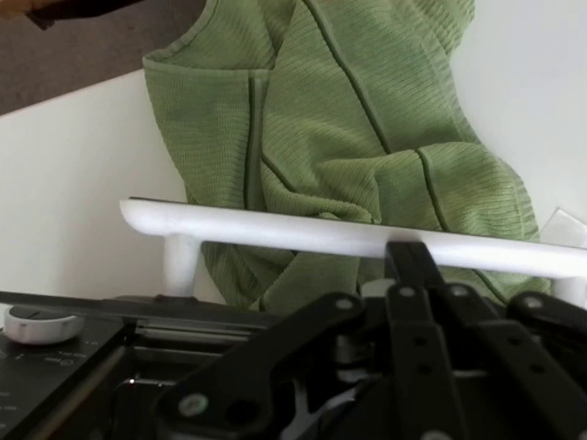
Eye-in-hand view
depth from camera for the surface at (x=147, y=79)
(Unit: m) 0.316 m
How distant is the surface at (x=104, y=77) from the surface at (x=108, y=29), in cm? 11.9 cm
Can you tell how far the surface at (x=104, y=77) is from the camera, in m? 1.141 m
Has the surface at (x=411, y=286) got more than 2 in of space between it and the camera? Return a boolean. true
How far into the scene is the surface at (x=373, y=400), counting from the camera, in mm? 88 mm
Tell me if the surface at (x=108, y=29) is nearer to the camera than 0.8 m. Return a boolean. false
